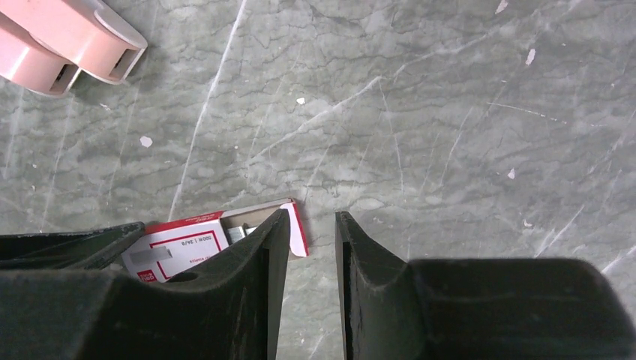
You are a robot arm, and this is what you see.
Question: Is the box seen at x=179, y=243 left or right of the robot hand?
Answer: Left

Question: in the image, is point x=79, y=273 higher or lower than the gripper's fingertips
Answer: Lower

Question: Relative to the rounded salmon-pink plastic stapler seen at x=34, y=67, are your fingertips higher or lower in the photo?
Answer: Lower

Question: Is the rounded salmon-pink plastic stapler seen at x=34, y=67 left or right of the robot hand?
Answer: Left

